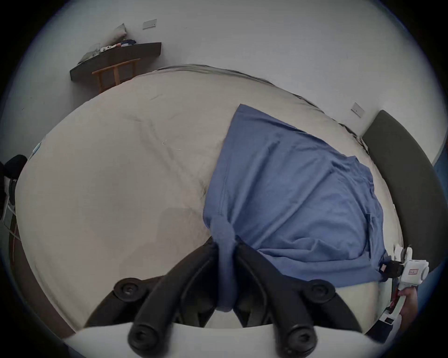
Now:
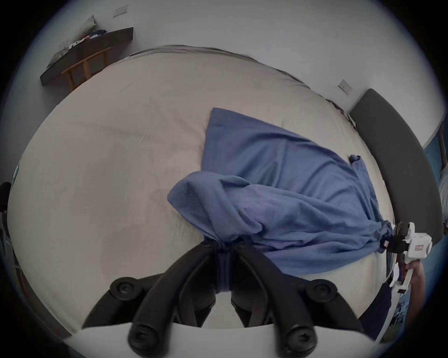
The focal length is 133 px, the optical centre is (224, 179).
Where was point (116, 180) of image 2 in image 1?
[139, 171]
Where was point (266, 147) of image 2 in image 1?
[276, 160]
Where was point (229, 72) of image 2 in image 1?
[247, 94]
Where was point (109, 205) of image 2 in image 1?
[129, 190]
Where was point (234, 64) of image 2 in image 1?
[253, 87]
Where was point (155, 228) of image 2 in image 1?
[168, 215]
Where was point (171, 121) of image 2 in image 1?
[194, 131]
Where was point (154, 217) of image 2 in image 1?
[169, 206]
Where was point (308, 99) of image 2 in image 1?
[321, 122]
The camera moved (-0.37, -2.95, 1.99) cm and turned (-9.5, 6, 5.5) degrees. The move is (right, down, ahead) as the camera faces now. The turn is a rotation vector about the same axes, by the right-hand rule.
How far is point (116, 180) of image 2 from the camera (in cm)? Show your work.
In image 1: (139, 171)
Lens distortion: too large to triangulate
Depth by eye ≈ 14.5 cm
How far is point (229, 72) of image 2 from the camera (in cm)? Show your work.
In image 1: (247, 94)
Lens distortion: too large to triangulate
Depth by eye ≈ 42.3 cm
